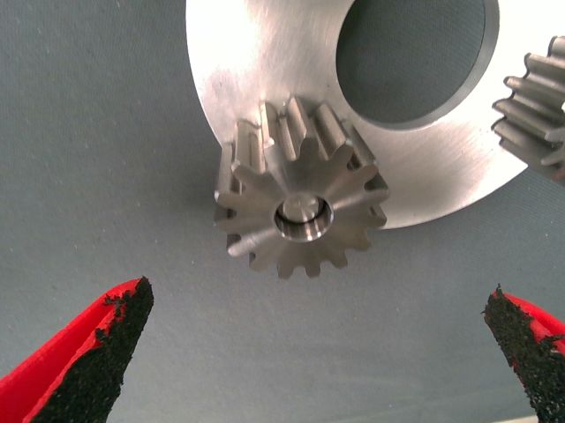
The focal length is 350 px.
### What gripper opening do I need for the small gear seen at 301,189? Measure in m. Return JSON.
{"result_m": 0.046}

